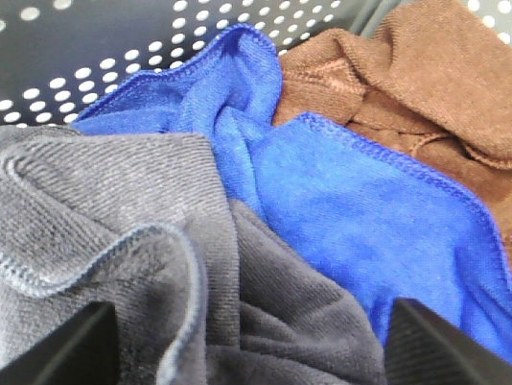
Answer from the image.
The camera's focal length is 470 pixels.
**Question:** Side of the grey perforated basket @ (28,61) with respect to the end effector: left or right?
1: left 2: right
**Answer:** 1

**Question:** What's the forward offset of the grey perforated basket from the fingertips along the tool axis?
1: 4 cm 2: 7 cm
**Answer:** 2

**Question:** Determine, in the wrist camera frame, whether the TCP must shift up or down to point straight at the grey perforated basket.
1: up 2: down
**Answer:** 1

